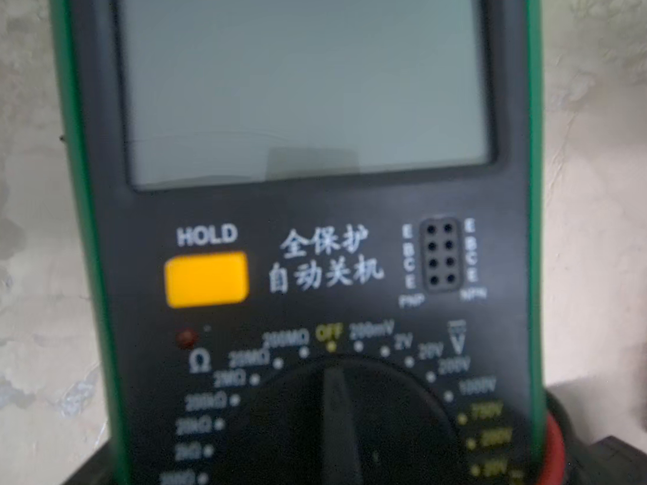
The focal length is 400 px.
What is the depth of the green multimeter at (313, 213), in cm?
6.8
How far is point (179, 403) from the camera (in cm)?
6.6
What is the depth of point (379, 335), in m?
0.07
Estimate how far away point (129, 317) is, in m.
0.06
